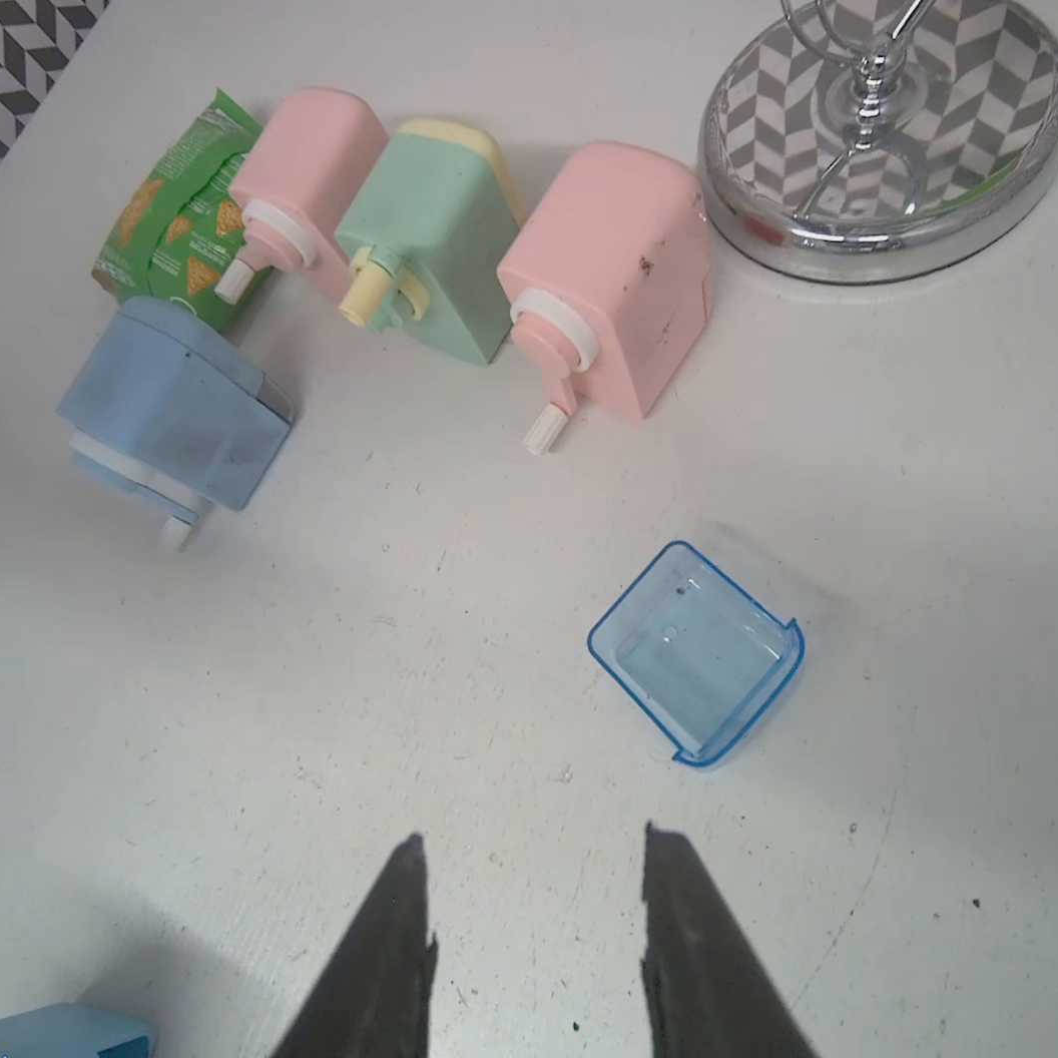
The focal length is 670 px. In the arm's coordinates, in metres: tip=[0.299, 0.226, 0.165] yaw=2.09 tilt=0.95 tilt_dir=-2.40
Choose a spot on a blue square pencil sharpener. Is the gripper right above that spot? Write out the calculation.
Blue square pencil sharpener: pixel (171, 408)
Where the gripper would land: (624, 843)
Offset right in the image ~ -0.163 m
Offset up in the image ~ 0.145 m
Image right, in the arm's axes = (cos(yaw), sin(yaw)) = (cos(2.09), sin(2.09)) = (-0.496, 0.868)
Image up, in the arm's axes = (-sin(yaw), cos(yaw)) = (-0.868, -0.496)
Move = offset right * image right + offset up * image up = -0.163 * (-0.496, 0.868) + 0.145 * (-0.868, -0.496) = (-0.045, -0.213) m
New position = tip + move = (0.299, 0.226) + (-0.045, -0.213) = (0.254, 0.013) m
Length of the move = sqrt((-0.045)**2 + (-0.213)**2) = 0.218 m
Lined up (within 0.02 m)? 0.218 >= 0.02, so no
